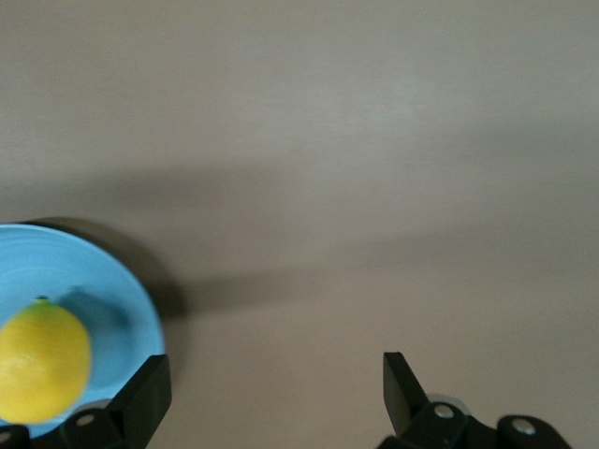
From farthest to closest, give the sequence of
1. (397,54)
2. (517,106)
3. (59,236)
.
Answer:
(517,106) → (397,54) → (59,236)

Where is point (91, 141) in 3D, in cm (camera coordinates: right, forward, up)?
(-16.2, 27.6, 6.5)

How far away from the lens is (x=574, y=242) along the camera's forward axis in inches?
13.76

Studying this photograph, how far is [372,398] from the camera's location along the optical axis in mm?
356

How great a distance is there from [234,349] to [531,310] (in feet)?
0.96

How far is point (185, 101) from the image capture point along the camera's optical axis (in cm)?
27.9

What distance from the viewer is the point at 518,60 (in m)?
0.31

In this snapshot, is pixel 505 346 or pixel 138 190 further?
pixel 505 346

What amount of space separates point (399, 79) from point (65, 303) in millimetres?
328

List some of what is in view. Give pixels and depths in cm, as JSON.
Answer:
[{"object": "lemon", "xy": [42, 361], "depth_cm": 24.7}, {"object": "blue plate", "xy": [116, 284], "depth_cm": 29.1}]

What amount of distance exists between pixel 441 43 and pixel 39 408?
0.41 meters

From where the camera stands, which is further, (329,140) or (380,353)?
(380,353)

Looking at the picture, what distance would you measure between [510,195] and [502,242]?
0.04m

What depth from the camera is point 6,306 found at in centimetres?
28.6

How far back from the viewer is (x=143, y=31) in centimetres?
26.6

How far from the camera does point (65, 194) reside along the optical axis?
0.28 meters

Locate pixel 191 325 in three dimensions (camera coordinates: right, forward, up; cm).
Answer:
(-9.7, 31.7, -8.8)

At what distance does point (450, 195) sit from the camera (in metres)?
0.32
